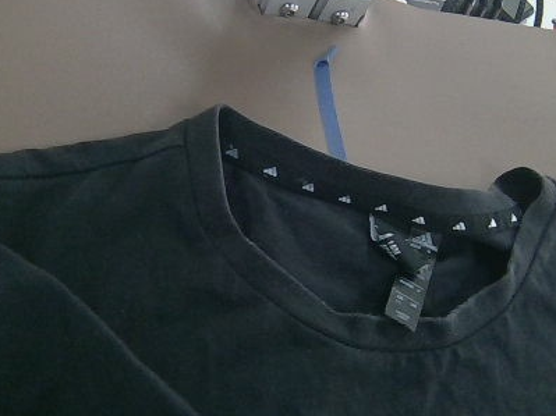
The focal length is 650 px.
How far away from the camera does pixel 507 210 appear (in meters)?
0.345

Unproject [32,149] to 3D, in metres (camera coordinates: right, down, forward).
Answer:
(-0.104, -0.025, 0.277)

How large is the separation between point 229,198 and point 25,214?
0.090m

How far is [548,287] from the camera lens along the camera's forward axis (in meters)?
0.341

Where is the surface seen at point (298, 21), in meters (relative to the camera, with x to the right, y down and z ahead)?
(0.012, -0.107, 0.374)

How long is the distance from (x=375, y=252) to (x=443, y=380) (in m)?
0.068

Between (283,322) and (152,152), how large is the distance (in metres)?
0.096

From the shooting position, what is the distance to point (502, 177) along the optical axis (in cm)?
37.5

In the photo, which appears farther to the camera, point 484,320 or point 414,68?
point 414,68

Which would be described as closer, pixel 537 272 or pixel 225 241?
pixel 225 241

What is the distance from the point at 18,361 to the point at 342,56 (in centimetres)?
24.3

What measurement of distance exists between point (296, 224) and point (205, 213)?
48mm

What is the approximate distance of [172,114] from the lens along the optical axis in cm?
31.9

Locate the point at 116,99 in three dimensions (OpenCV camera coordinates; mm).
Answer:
(-77, -52, 311)

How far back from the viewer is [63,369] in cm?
24.1

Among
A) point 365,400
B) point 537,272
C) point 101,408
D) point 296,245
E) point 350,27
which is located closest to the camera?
point 101,408

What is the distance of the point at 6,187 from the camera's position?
264mm

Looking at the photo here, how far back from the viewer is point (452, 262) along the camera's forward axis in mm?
332

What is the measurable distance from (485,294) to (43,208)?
0.211 m

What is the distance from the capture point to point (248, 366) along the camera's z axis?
0.266 m

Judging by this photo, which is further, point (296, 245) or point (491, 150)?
point (491, 150)

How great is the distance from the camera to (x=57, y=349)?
9.58 inches

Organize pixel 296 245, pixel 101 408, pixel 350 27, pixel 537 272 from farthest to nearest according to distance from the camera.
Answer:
1. pixel 350 27
2. pixel 537 272
3. pixel 296 245
4. pixel 101 408
